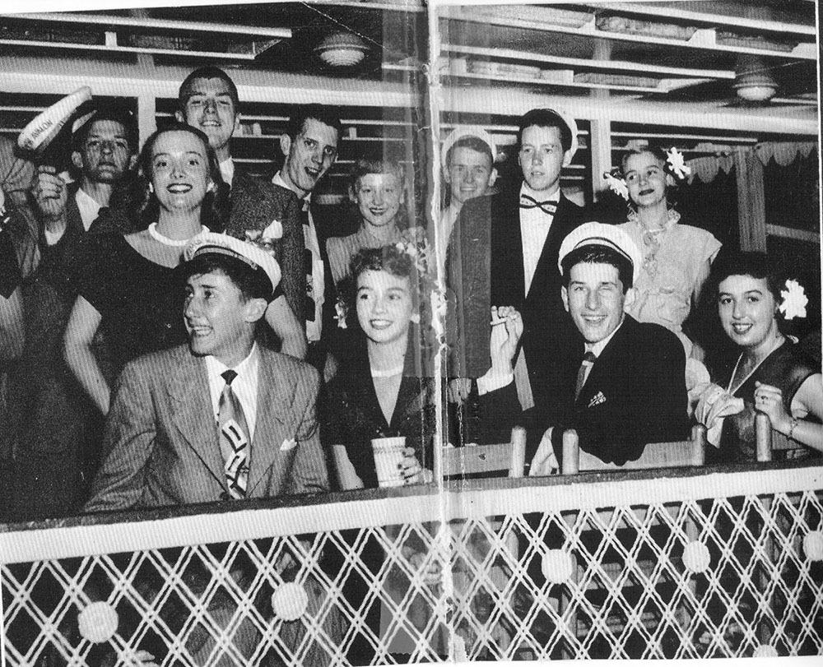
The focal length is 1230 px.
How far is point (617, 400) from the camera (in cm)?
296.7
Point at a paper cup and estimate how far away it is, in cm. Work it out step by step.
Position in the image: (388, 460)
Edges: (388, 437), (389, 485)
Size in the image = √((389 - 388)² + (485 - 437)²) = 48 px
True size ≈ 11.4 cm
Distance = focal length × true size / size in the image = 1230 × 11.4 / 48 = 292.1 cm
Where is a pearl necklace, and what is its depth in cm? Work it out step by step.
Position in the image: (172, 240)
Edges: (149, 235), (206, 232)
Size in the image = √((206 - 149)² + (235 - 232)²) = 57 px
True size ≈ 13.7 cm
Distance = focal length × true size / size in the image = 1230 × 13.7 / 57 = 295.6 cm
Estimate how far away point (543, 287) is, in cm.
298.1
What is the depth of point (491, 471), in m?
2.96
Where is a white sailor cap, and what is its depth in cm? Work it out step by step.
Position in the image: (234, 252)
Edges: (189, 241), (279, 268)
Size in the image = √((279 - 189)² + (268 - 241)²) = 94 px
True size ≈ 22.4 cm
Distance = focal length × true size / size in the image = 1230 × 22.4 / 94 = 293.1 cm
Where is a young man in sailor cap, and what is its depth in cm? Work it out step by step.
Position in the image: (518, 254)
Edges: (521, 400), (541, 108)
Size in the image = √((541 - 521)² + (400 - 108)²) = 293 px
True size ≈ 70.7 cm
Distance = focal length × true size / size in the image = 1230 × 70.7 / 293 = 296.8 cm
